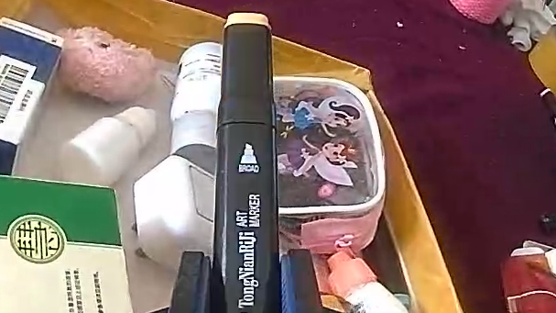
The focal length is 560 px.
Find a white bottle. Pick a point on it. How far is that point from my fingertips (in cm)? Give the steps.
Where the fingertips would meet: at (236, 275), depth ≈ 13.1 cm
White bottle: at (100, 155), depth ≈ 21.9 cm
Ahead = object depth - fingertip depth = 21.9 - 13.1 = 8.8 cm
Right of the fingertips ≈ -5.4 cm
Down from the fingertips ≈ -2.4 cm
Straight-line distance = sqrt(ahead^2 + right^2 + down^2) = sqrt(8.8^2 + (-5.4)^2 + (-2.4)^2) = 10.6 cm
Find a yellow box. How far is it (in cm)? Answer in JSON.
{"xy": [161, 27], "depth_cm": 29.6}
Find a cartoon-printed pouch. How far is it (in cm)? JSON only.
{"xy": [329, 147], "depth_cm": 26.8}
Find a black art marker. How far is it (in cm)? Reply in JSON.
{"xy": [247, 287], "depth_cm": 11.3}
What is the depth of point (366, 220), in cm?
24.7
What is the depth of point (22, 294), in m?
0.147
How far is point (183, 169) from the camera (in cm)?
21.4
